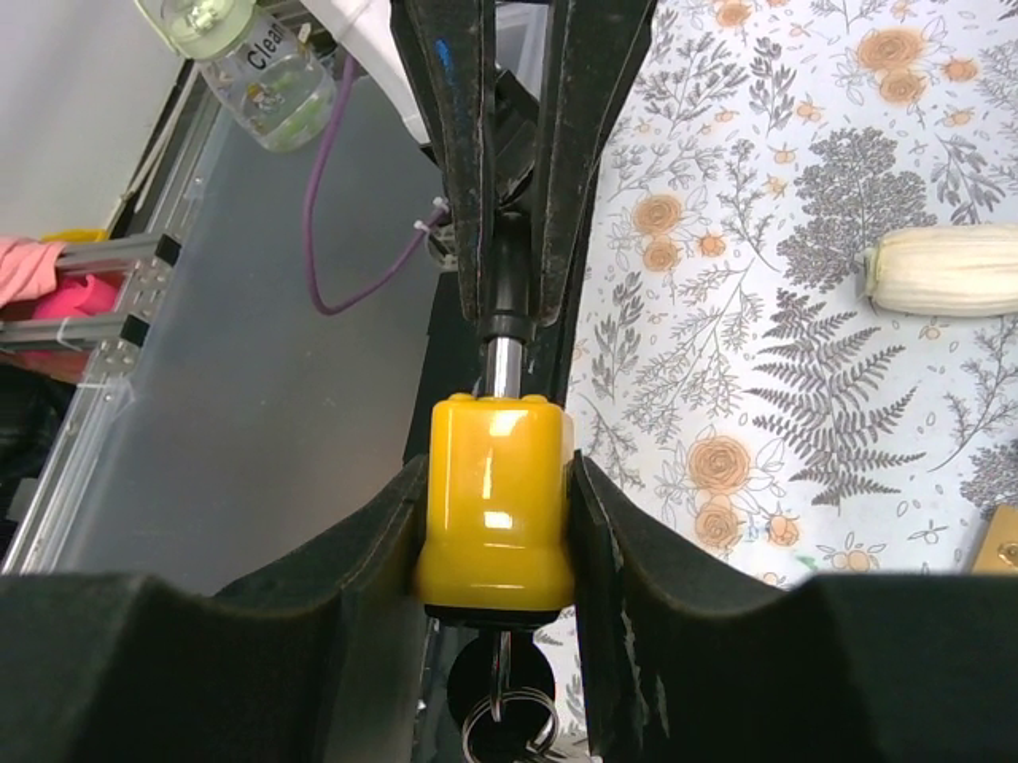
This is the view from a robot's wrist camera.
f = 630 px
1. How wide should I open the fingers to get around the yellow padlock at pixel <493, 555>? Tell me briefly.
The yellow padlock at pixel <493, 555>: about 2.3 cm.
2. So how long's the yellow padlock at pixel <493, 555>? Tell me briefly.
Maybe 3.5 cm.
